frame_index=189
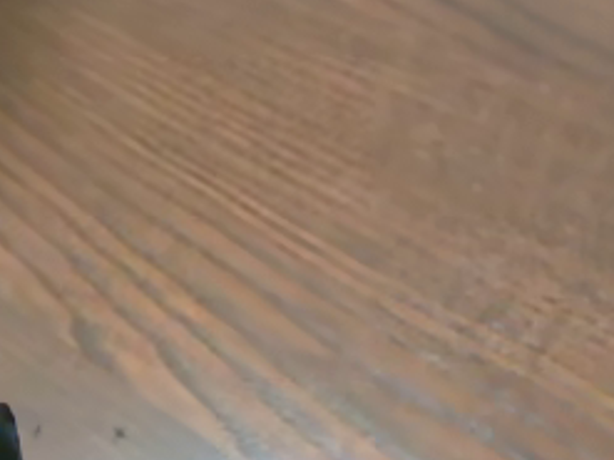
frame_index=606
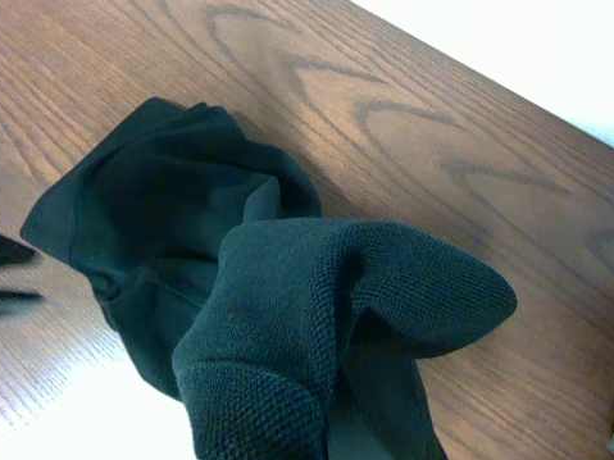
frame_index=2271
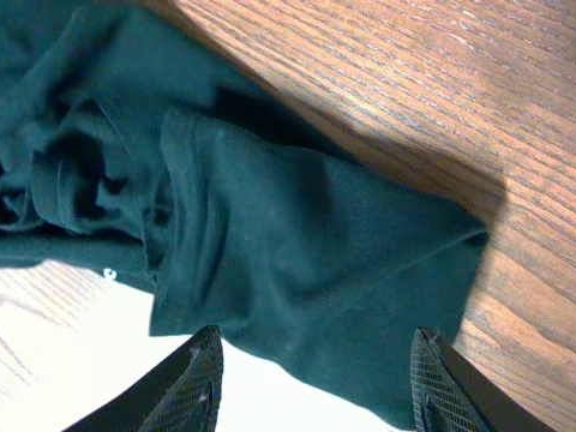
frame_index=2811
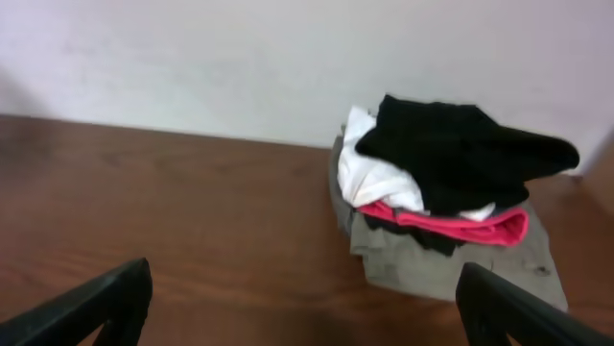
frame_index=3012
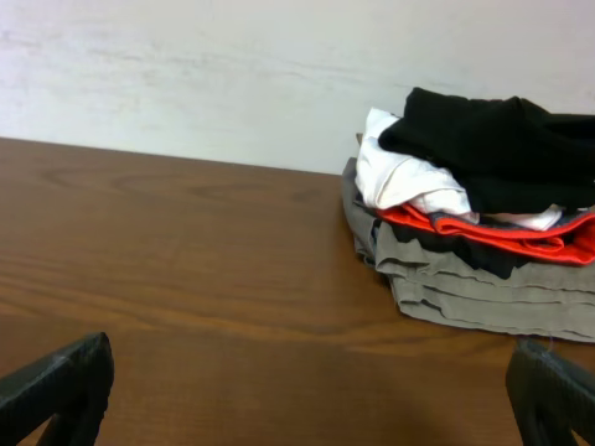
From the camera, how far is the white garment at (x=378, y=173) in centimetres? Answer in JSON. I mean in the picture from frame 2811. {"answer_cm": 37.6}
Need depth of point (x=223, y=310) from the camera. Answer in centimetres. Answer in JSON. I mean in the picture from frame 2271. {"answer_cm": 25.4}
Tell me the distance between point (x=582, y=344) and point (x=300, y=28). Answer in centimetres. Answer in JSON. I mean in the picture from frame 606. {"answer_cm": 39.9}
